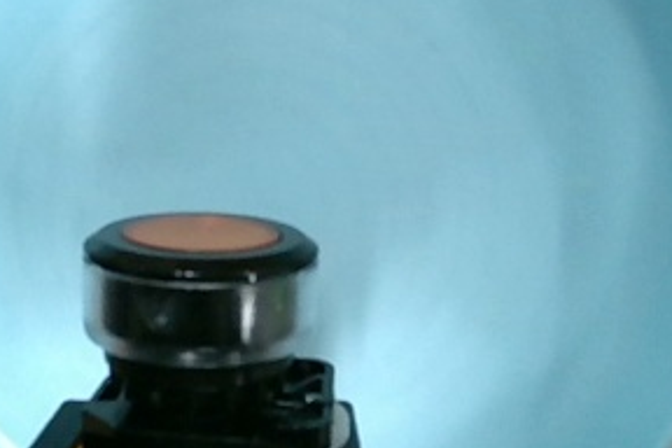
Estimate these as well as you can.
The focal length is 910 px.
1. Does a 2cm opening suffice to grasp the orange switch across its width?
no
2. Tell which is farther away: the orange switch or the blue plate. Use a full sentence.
From the camera's viewpoint, the farther of the orange switch and the blue plate is the blue plate.
